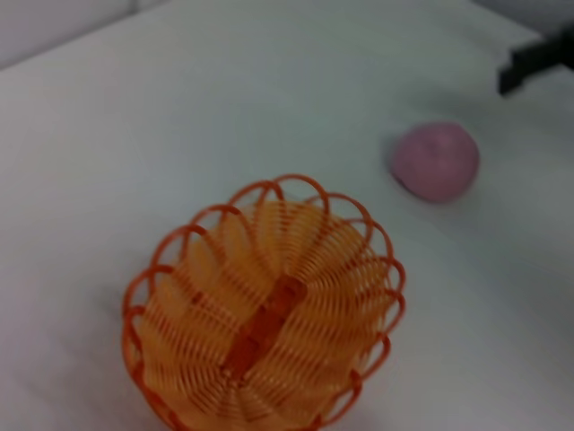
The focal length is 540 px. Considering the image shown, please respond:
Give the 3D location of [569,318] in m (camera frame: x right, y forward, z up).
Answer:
(0.194, 0.371, -0.067)

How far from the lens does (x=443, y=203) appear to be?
1.396 ft

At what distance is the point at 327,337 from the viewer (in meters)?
0.299

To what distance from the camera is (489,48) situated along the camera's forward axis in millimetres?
647

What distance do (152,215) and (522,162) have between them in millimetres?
334

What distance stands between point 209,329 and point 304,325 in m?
0.054

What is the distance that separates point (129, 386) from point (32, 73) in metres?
0.266

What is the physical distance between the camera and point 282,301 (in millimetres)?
315

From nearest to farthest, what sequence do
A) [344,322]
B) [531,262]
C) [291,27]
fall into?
1. [344,322]
2. [531,262]
3. [291,27]

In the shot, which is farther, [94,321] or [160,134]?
[160,134]

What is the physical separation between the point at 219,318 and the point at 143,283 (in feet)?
0.160

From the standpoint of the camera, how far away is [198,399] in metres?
0.262

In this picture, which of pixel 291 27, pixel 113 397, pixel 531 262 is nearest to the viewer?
pixel 113 397

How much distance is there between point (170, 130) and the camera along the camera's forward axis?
0.408 metres

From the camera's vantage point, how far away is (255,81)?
0.482 meters

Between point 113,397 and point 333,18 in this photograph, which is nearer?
point 113,397

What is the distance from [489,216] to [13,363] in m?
0.340

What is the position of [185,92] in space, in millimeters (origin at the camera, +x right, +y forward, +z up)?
(-78, 446, 103)

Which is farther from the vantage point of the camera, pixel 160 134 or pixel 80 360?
pixel 160 134

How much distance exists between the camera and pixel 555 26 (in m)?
0.729

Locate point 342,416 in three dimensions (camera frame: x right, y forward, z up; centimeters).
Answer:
(3.1, 28.1, -10.1)

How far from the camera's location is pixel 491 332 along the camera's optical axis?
34.6 cm

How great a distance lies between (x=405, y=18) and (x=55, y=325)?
53.7cm
